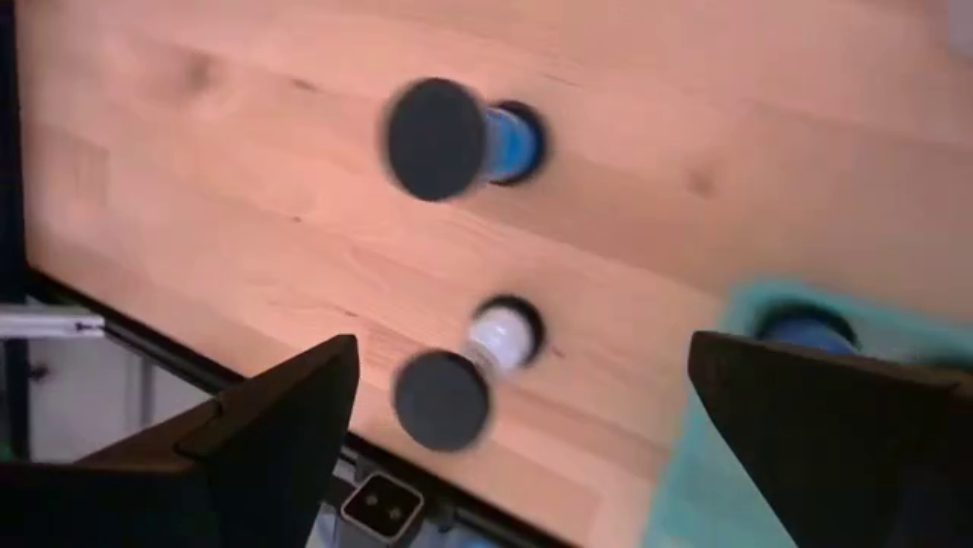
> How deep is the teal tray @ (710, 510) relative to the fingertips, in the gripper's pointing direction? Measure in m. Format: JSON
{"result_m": 0.121}
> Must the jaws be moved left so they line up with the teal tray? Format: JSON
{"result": false}
